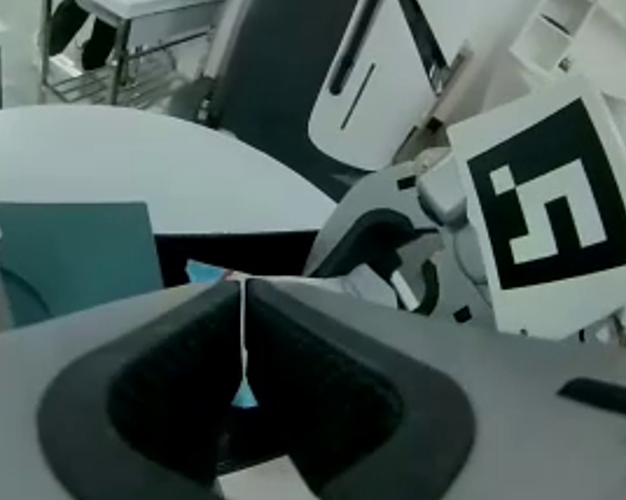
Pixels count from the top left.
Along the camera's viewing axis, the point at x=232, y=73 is 1.13m out.
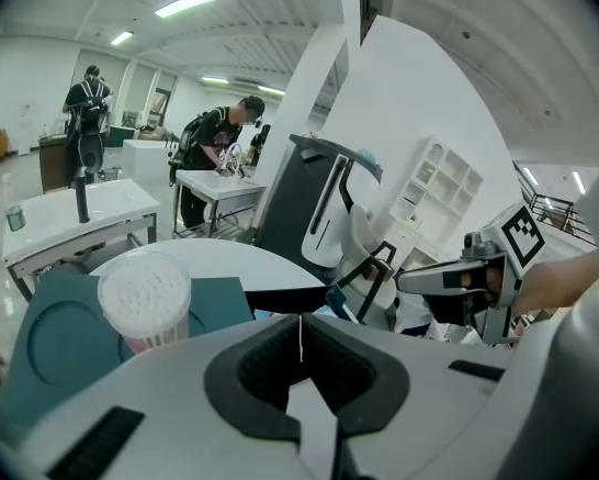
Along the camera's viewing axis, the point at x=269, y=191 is 1.76m out.
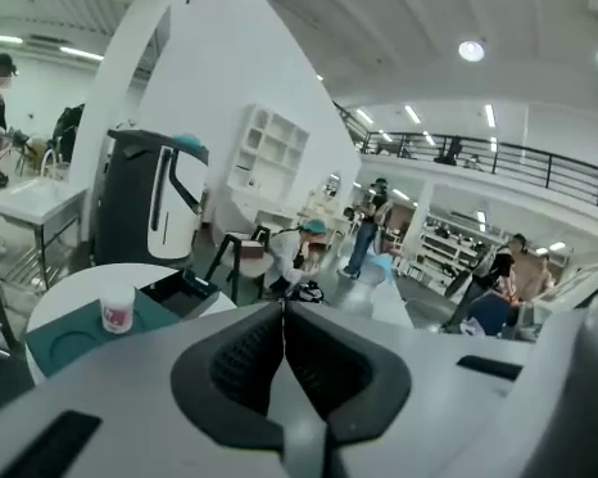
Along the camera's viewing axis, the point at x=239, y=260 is 1.27m out.
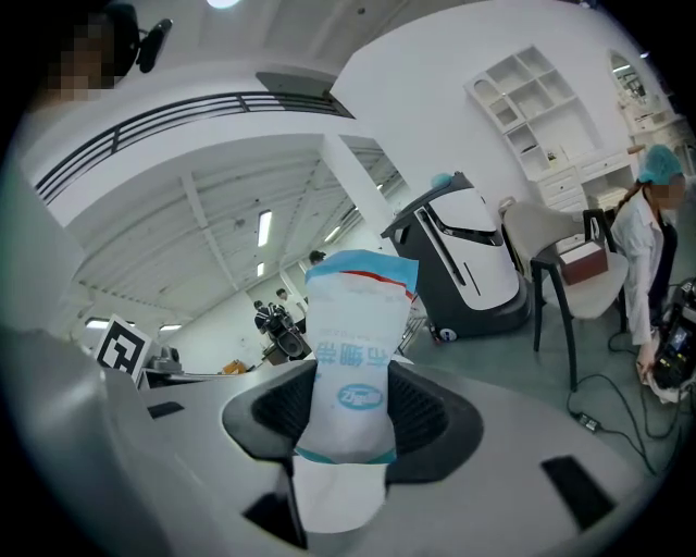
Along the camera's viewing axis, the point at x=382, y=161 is 3.75m out.
